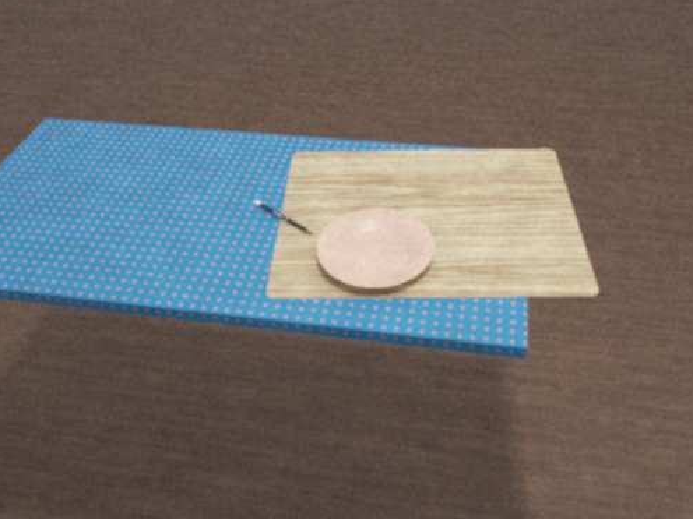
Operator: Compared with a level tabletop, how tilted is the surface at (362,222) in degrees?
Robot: 23°
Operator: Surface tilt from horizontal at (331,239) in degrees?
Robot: 23°
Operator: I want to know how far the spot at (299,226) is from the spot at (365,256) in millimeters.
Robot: 140 millimetres
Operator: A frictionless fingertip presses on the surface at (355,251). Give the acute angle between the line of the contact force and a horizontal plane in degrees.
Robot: 90°
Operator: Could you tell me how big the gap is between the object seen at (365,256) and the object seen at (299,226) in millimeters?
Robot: 27 millimetres
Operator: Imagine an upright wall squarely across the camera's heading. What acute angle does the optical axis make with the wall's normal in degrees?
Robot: 44°
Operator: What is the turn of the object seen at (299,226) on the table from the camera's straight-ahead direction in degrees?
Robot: 45°
